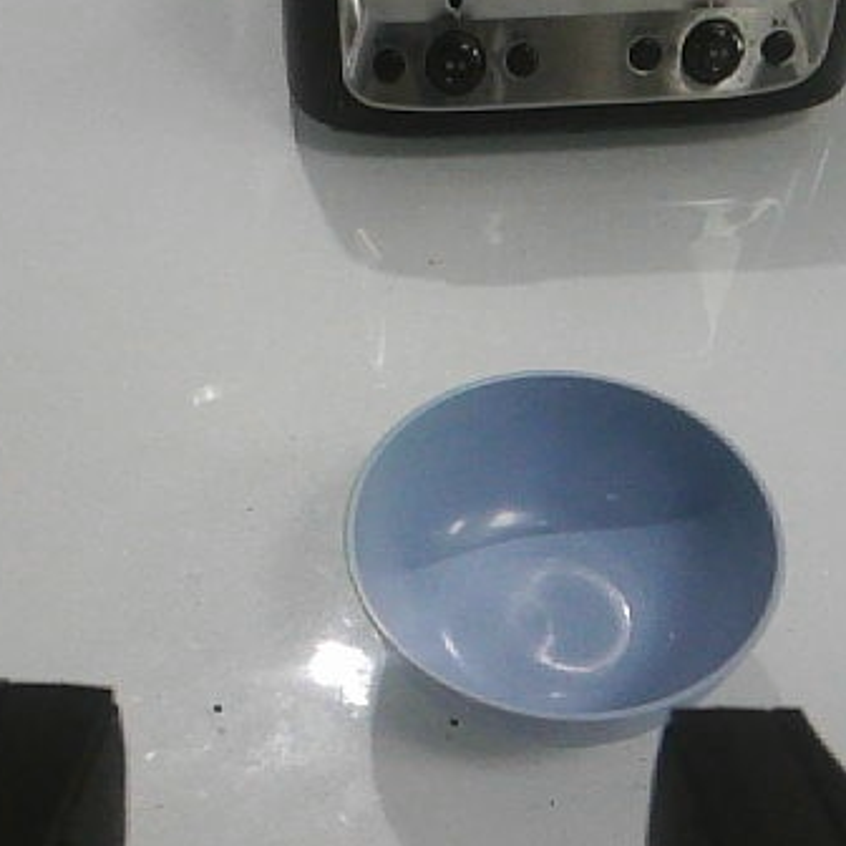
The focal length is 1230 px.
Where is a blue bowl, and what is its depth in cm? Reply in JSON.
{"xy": [565, 550], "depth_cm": 43.6}
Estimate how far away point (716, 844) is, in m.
0.093
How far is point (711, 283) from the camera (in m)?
0.528
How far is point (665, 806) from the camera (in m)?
0.108
